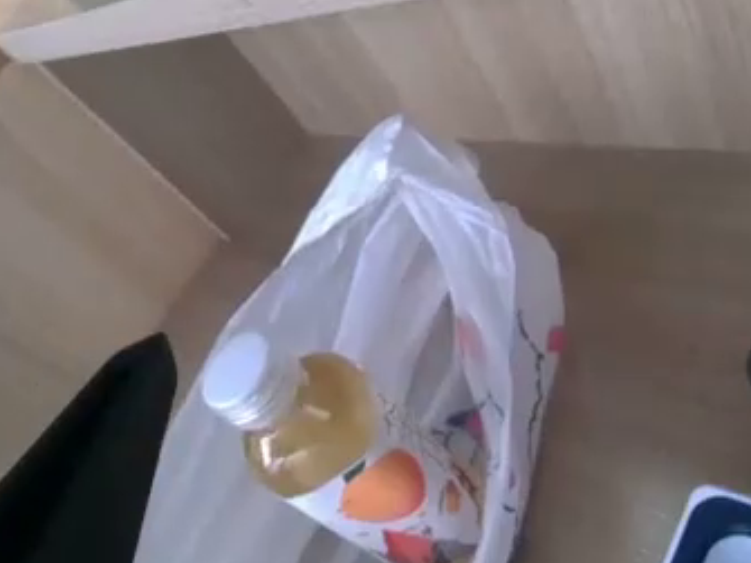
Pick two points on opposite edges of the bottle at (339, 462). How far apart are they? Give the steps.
Real span ~ 6.2 cm
Endpoints: (300, 507), (393, 404)
Span in the image = sqrt((393 - 300)**2 + (507 - 404)**2) = 139 px
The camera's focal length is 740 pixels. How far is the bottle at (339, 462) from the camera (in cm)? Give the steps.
Depth = focal length * real span / span in the image = 740 * 6.2 / 139 = 33.0 cm
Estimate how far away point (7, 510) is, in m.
0.08
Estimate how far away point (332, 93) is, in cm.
64.0
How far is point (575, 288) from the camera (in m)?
0.46
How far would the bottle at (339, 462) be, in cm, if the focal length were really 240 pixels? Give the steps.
Depth = focal length * real span / span in the image = 240 * 6.2 / 139 = 10.7 cm
